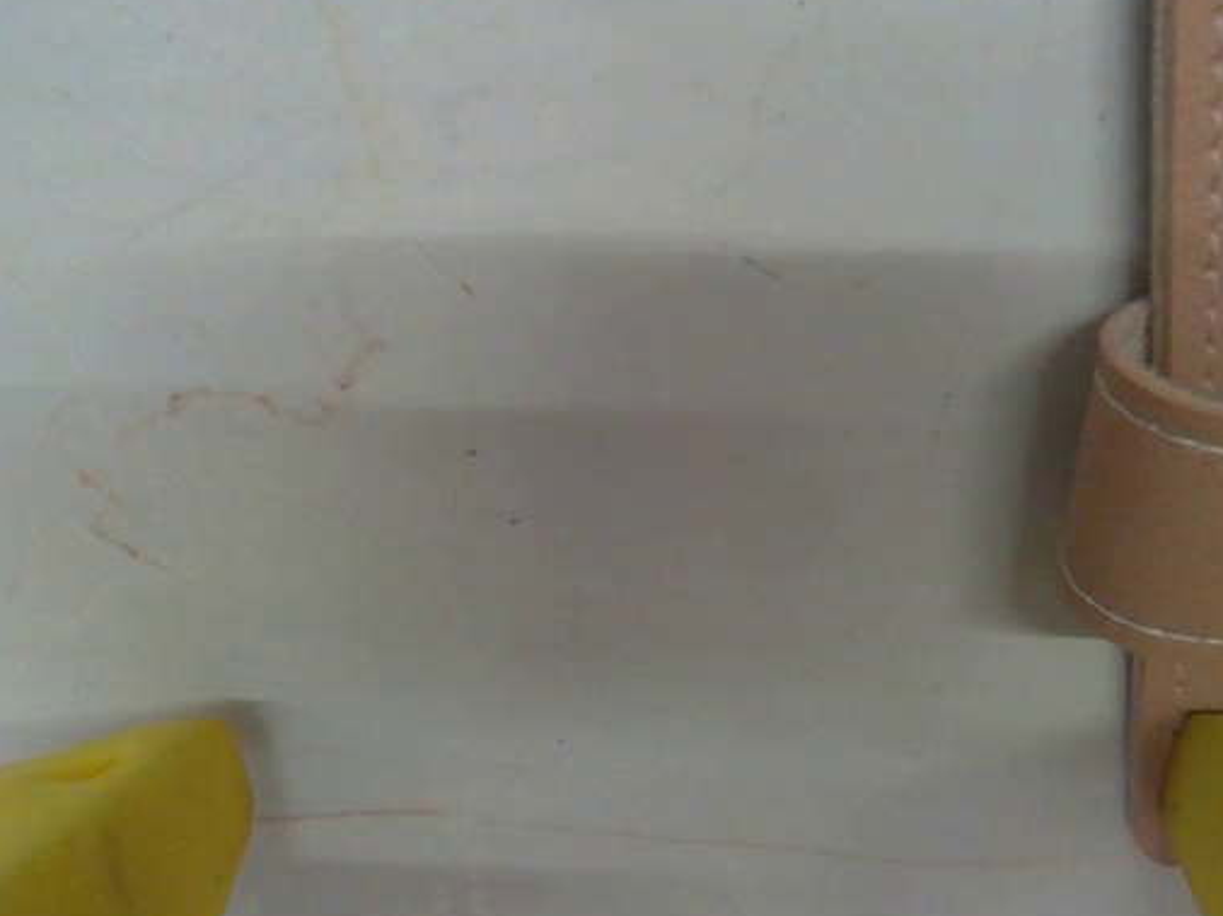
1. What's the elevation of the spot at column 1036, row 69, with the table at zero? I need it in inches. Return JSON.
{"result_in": 0.0}
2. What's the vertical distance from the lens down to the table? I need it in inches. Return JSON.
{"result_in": 2.9}
